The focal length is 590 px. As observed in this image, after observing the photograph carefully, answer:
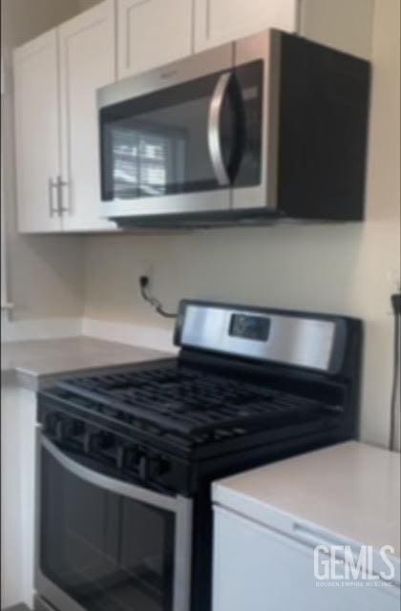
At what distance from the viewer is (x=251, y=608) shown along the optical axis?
1156 mm

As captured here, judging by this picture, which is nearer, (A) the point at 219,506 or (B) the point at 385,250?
(A) the point at 219,506

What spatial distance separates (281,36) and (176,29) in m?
0.47

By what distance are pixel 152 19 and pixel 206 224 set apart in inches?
24.9

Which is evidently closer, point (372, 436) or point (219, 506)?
point (219, 506)

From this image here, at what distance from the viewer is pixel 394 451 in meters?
1.55

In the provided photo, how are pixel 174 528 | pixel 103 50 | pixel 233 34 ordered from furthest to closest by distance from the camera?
pixel 103 50
pixel 233 34
pixel 174 528

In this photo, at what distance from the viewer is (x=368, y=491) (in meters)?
1.22

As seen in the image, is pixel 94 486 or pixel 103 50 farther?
pixel 103 50

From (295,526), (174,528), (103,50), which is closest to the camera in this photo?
(295,526)

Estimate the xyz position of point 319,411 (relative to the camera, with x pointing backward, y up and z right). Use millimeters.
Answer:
(-1549, -279, 311)

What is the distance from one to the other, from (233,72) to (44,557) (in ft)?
4.96

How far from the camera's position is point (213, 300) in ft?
6.89

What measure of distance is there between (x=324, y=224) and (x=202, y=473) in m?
0.80

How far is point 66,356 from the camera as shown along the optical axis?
2246 mm

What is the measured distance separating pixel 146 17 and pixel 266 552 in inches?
60.2

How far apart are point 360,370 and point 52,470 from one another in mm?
964

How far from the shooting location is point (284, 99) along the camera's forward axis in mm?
1377

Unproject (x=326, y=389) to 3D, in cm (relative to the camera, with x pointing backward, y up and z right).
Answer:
(-160, -23, 34)

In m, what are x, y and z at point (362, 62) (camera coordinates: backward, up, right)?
(-1.54, 0.63, 0.42)

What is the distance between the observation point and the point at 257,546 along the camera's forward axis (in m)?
1.14

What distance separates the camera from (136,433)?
1405mm

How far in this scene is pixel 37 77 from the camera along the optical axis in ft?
7.69
